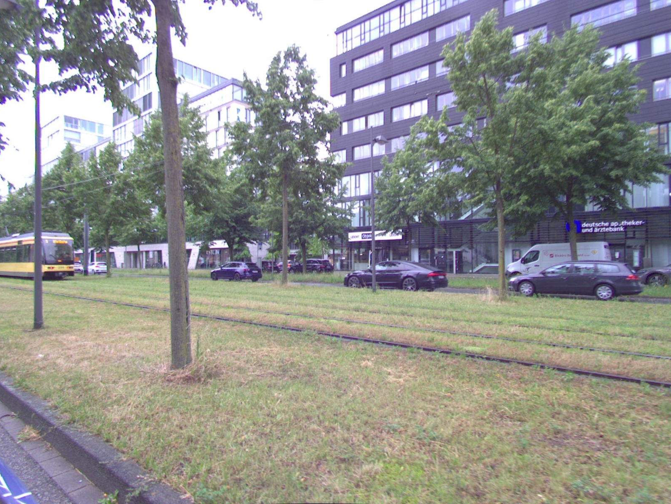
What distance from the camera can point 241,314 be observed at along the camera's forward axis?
34.6 ft

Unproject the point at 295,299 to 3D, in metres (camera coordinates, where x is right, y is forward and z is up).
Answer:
(-1.39, 14.43, -1.61)

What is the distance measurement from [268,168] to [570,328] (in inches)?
645

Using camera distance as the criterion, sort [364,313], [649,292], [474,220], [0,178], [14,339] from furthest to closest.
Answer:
[474,220] → [649,292] → [0,178] → [364,313] → [14,339]

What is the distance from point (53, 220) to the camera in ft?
129

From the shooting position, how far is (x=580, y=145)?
12.3 metres

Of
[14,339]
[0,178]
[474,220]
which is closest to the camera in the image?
[14,339]

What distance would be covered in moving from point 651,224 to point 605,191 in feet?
48.6

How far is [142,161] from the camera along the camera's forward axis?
26814 mm

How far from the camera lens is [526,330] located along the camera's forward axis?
7.94 meters

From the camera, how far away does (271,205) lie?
30998 mm

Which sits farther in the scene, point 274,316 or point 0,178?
point 0,178

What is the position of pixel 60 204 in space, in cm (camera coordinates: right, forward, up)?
(-2456, 3650, 412)

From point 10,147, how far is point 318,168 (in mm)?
13075

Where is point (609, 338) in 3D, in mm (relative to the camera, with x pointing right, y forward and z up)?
(4520, 7088, -1386)

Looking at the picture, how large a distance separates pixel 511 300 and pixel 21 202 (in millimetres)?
50321

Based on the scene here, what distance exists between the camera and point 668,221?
30.7m

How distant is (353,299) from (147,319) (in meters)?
7.24

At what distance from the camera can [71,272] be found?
27276mm

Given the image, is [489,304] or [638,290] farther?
[638,290]

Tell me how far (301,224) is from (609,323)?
79.6ft

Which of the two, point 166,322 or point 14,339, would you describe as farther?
point 166,322

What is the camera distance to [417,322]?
8866mm
